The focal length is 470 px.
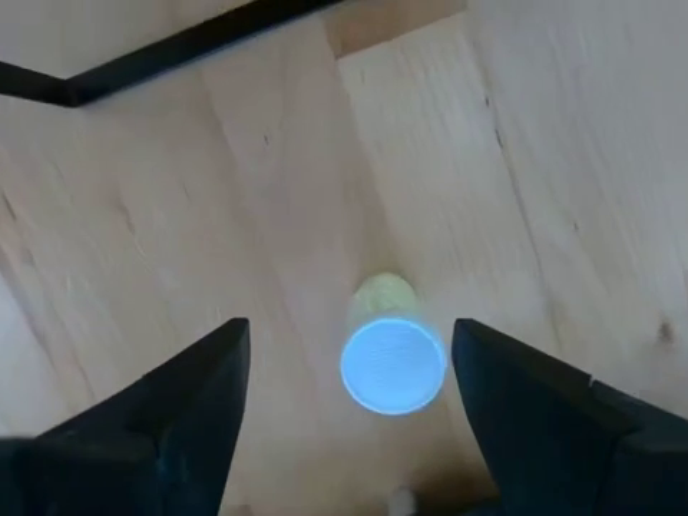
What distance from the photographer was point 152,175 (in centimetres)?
17.4

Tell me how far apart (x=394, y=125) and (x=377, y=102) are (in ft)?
0.033

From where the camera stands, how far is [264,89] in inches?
6.51

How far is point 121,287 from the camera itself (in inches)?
7.22

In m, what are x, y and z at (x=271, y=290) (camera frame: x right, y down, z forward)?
(-0.028, 0.012, 0.180)

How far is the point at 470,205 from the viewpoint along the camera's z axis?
0.170 m

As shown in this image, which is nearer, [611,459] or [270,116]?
[611,459]

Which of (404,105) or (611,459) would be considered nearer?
(611,459)

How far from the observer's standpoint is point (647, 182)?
16.5 cm

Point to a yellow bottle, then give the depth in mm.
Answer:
[390, 359], 119 mm

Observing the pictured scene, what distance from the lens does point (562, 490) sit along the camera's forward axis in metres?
0.073

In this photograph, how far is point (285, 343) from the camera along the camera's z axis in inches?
7.26

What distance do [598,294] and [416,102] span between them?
3.77 inches

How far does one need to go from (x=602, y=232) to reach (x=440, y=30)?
0.296 feet

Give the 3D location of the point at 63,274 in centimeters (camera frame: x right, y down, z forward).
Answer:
(-11.5, 0.7, 18.4)

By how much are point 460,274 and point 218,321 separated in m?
0.096

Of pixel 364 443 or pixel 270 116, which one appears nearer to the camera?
pixel 270 116

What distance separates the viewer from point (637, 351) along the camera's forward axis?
0.581 ft
